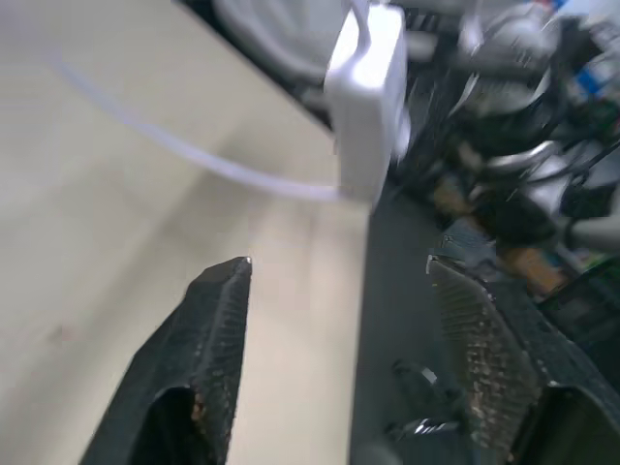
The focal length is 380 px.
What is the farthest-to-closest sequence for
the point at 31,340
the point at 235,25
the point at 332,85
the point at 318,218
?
the point at 235,25
the point at 318,218
the point at 31,340
the point at 332,85

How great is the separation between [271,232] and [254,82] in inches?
10.96

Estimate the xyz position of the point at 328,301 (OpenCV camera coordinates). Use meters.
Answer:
(0.014, 0.052, 0.294)

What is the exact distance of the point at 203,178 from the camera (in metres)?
0.29

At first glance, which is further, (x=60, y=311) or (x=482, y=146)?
(x=482, y=146)

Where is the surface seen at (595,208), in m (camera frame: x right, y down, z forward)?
(0.227, -0.020, 0.301)

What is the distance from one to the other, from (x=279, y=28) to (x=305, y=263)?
391 millimetres

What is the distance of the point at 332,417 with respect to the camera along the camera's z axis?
0.740 feet

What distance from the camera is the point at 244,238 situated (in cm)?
27.5

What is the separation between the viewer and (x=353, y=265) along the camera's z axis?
0.35 m

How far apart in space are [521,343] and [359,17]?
0.08m

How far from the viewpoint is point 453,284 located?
0.09 meters

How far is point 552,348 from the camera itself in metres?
0.06

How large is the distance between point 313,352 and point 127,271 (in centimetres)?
12.4

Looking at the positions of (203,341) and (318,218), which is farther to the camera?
(318,218)

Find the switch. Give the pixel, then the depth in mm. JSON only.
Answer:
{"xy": [368, 96], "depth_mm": 95}

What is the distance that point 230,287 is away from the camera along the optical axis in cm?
7.9

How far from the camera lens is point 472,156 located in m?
0.32
